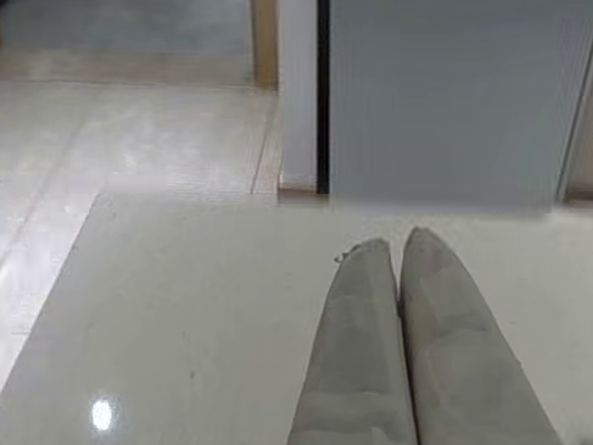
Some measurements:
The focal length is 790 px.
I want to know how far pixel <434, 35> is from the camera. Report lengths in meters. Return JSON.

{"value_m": 1.85}

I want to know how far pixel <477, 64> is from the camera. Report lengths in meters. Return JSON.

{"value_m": 1.88}

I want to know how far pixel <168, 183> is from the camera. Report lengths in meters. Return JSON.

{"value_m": 2.30}

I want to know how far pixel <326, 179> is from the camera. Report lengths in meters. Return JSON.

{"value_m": 2.17}

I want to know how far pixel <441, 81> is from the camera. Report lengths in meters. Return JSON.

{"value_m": 1.92}

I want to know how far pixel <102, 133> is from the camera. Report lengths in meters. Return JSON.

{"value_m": 2.53}

